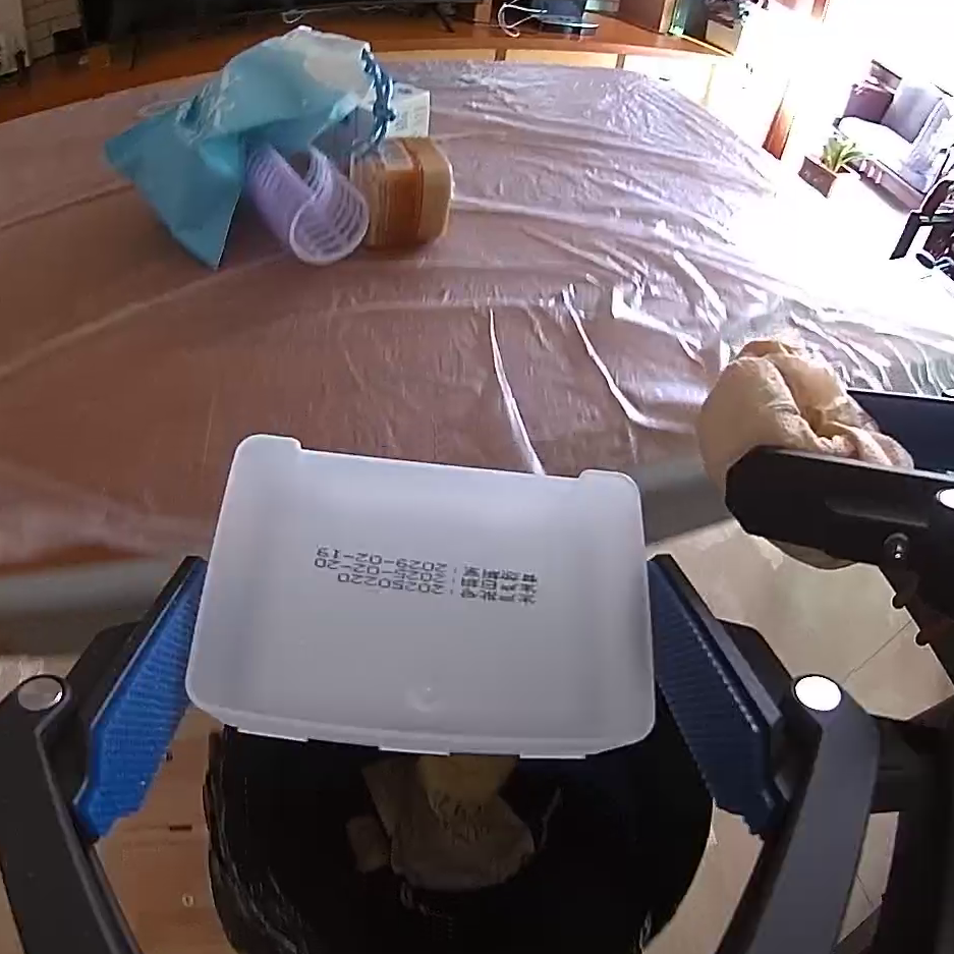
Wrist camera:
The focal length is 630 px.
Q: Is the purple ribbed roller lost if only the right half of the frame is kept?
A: yes
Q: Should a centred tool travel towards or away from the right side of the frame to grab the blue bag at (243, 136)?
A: away from
